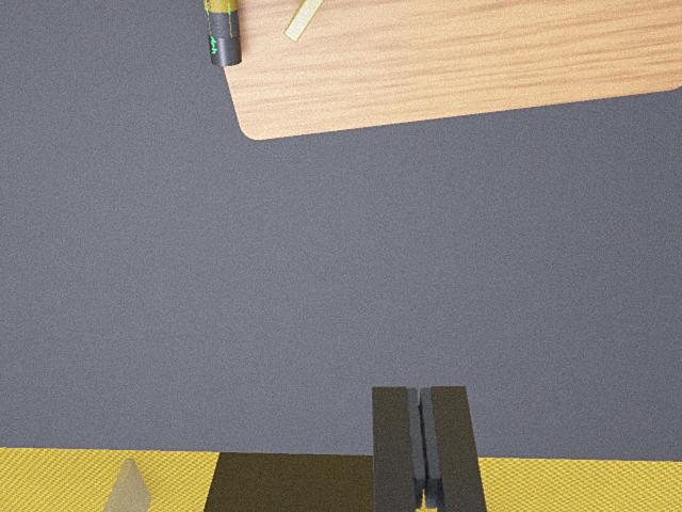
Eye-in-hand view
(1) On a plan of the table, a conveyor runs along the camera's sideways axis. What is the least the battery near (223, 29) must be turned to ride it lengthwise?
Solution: approx. 89°
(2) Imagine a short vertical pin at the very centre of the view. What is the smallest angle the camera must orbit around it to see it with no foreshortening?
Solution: approx. 54°
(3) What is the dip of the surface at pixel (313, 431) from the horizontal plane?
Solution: approx. 0°
